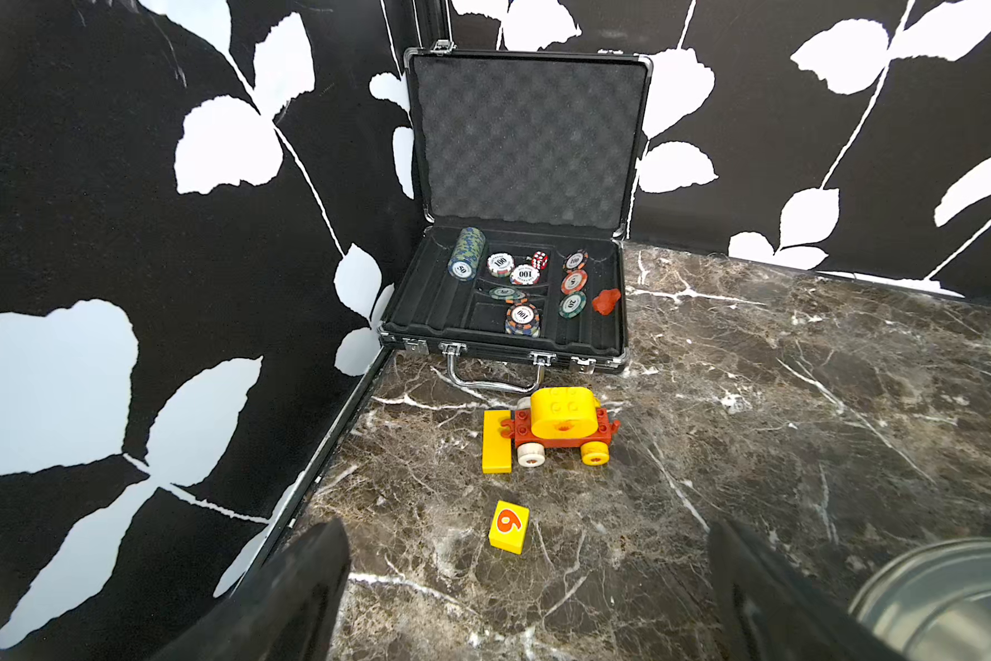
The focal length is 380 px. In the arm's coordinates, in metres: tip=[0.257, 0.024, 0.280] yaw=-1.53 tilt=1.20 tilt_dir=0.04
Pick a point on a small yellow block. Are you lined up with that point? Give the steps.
Small yellow block: pixel (511, 514)
Going straight down, the gripper lands at: (523, 636)
Gap right in the image ≈ -0.012 m
Gap up in the image ≈ 0.076 m
Image right, in the arm's axes = (cos(yaw), sin(yaw)) = (cos(-1.53), sin(-1.53)) = (0.041, -0.999)
Image up, in the arm's axes = (-sin(yaw), cos(yaw)) = (0.999, 0.041)
Move = gap right × image right + gap up × image up = -0.012 × (0.041, -0.999) + 0.076 × (0.999, 0.041) = (0.075, 0.015) m
New position = tip + move = (0.257, 0.024) + (0.075, 0.015) = (0.332, 0.039) m
Length of the move = √(0.075² + 0.015²) = 0.076 m
Lined up (within 0.02 m)? 0.076 ≥ 0.02, so no
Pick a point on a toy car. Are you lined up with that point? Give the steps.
Toy car: pixel (566, 421)
Going straight down, the gripper lands at: (523, 636)
Gap right in the image ≈ 0.039 m
Gap up in the image ≈ 0.141 m
Image right, in the arm's axes = (cos(yaw), sin(yaw)) = (cos(-1.53), sin(-1.53)) = (0.041, -0.999)
Image up, in the arm's axes = (-sin(yaw), cos(yaw)) = (0.999, 0.041)
Move = gap right × image right + gap up × image up = 0.039 × (0.041, -0.999) + 0.141 × (0.999, 0.041) = (0.142, -0.033) m
New position = tip + move = (0.257, 0.024) + (0.142, -0.033) = (0.399, -0.009) m
Length of the move = √(0.142² + (-0.033)²) = 0.146 m
Lined up (within 0.02 m)? 0.146 ≥ 0.02, so no
